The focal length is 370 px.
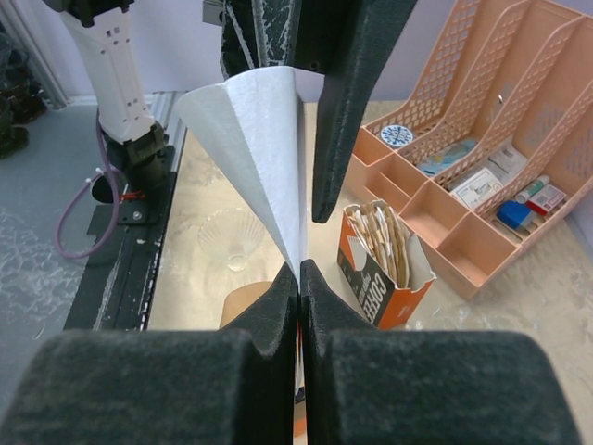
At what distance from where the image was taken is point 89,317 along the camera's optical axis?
20.55 inches

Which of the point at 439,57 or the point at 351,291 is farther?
the point at 439,57

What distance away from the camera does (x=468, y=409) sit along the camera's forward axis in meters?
0.030

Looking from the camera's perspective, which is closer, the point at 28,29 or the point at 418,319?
the point at 418,319

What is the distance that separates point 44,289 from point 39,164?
304 millimetres

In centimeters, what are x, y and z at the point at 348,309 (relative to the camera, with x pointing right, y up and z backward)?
(1.2, -2.1, -9.3)

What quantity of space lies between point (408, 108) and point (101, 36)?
52.4 cm

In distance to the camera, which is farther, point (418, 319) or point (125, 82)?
point (418, 319)

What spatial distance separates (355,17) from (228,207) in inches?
22.31

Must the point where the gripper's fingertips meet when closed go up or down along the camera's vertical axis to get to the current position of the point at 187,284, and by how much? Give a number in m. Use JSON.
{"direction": "down", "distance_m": 0.072}

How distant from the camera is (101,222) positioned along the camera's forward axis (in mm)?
626

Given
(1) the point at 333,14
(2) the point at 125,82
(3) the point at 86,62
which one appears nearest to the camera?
(1) the point at 333,14

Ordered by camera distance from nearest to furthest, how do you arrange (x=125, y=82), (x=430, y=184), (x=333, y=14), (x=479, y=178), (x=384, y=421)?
1. (x=384, y=421)
2. (x=333, y=14)
3. (x=125, y=82)
4. (x=430, y=184)
5. (x=479, y=178)

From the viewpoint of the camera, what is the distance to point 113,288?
1.817 ft

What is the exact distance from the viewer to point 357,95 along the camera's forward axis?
11.3 cm

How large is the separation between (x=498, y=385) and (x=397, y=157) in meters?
0.612

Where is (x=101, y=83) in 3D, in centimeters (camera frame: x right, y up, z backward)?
(-26.3, 18.7, -47.0)

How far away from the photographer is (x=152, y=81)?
2.761 ft

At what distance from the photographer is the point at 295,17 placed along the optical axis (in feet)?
0.353

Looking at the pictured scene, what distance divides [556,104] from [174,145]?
0.710 m

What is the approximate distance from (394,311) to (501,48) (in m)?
0.481

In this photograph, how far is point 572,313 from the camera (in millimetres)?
536

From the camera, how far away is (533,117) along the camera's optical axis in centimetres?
64.2

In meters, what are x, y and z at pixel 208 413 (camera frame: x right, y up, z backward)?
(-0.008, -0.016, -0.030)

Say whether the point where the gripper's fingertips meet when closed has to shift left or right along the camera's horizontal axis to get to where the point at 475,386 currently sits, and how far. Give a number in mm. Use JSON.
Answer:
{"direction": "right", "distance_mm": 16}

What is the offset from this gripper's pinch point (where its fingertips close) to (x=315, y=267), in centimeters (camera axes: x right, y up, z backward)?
(0.6, 0.1, 1.6)

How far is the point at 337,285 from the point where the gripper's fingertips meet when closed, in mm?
425
